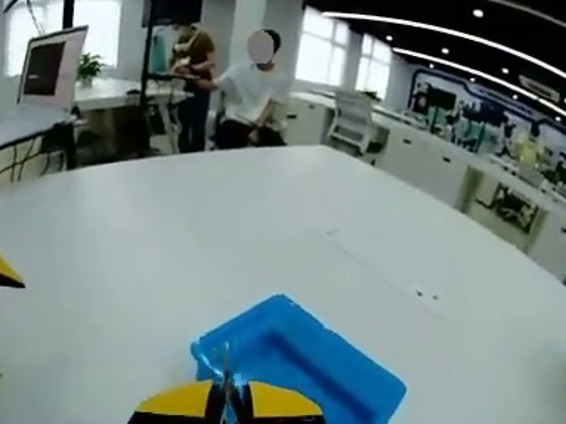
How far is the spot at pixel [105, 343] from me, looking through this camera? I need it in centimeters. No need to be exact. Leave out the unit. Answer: 26
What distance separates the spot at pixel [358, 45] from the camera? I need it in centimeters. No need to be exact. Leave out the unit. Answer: 570
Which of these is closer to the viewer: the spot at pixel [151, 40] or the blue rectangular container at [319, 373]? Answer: blue rectangular container at [319, 373]
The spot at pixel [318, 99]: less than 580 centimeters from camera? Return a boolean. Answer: True
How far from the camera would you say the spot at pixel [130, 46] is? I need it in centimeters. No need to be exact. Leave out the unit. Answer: 362
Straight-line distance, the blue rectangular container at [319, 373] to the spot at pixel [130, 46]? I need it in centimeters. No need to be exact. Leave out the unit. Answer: 471
